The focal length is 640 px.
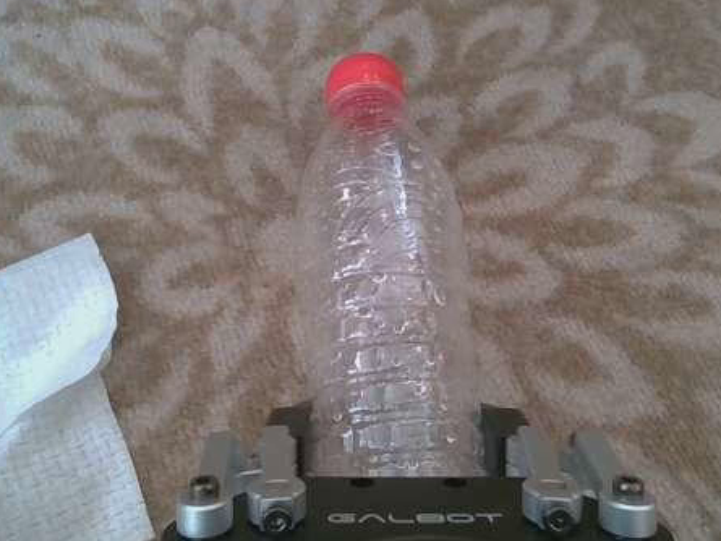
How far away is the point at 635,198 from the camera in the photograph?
0.284m

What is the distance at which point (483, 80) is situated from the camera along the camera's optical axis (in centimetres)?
31.1

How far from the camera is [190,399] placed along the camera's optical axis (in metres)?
0.229

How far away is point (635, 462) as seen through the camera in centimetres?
22.9

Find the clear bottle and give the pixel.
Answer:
(386, 290)

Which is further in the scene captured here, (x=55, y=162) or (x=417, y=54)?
(x=417, y=54)

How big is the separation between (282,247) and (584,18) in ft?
0.685

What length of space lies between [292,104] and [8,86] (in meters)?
0.130

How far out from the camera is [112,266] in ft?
0.823

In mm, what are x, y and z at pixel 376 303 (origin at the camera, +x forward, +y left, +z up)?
(188, -5, -10)

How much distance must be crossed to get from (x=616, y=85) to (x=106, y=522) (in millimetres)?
295

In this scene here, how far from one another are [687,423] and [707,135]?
0.146 metres

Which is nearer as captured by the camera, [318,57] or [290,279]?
[290,279]

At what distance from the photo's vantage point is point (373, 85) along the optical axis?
248 millimetres

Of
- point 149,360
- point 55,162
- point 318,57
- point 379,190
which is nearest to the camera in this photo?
point 379,190

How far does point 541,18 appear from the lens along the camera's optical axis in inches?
13.13

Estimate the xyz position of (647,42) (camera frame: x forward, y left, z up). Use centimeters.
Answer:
(33.1, -15.0, 11.9)

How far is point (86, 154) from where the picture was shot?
276mm
